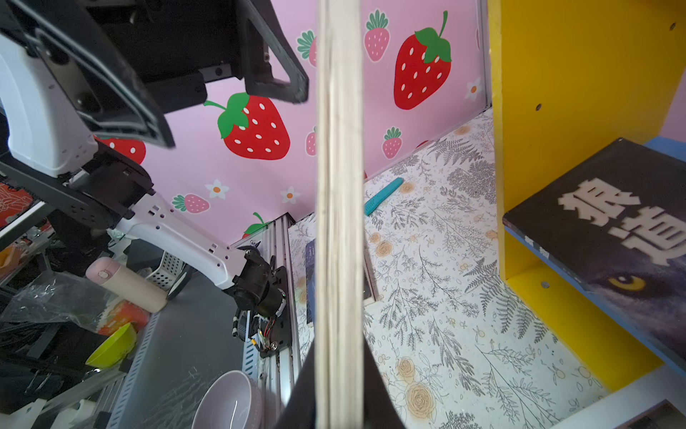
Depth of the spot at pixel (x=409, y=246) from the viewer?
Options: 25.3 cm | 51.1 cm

51.1 cm

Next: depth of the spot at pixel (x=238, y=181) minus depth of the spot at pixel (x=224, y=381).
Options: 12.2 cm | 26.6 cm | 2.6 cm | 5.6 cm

26.6 cm

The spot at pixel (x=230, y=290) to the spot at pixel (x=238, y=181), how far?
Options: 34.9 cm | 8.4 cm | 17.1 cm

34.9 cm

